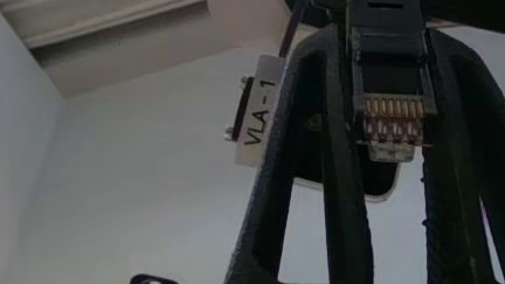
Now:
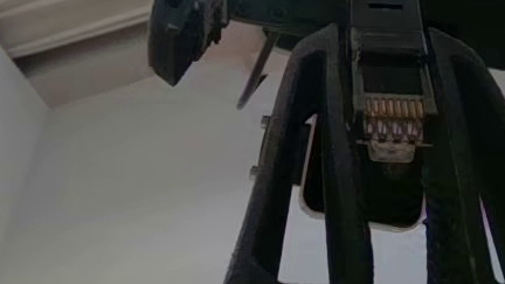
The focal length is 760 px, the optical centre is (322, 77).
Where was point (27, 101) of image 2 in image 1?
[43, 91]
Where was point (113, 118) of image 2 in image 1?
[129, 109]
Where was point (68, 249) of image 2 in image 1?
[84, 239]
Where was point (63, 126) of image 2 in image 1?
[79, 117]
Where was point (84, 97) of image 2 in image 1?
[100, 88]
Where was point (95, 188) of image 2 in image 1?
[111, 179]
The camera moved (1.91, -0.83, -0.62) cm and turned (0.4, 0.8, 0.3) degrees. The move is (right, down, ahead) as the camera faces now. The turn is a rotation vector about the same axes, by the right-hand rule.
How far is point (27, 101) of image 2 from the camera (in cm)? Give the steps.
Match in image 1: (43, 91)
Lens distortion: small
With the camera's turn undone = (43, 91) rotated by (-0.4, -0.8, -0.3) degrees = (31, 98)
Shift in x = 31 − 27 = 4 px, too small to triangulate
Depth by eye ≈ 292.5 cm
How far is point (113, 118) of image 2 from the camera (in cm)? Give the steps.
Match in image 1: (129, 109)
Lens distortion: small
With the camera's turn undone = (129, 109) rotated by (-0.4, -0.8, -0.3) degrees = (118, 115)
Shift in x = 118 − 113 = 5 px, too small to triangulate
Depth by eye ≈ 289.5 cm
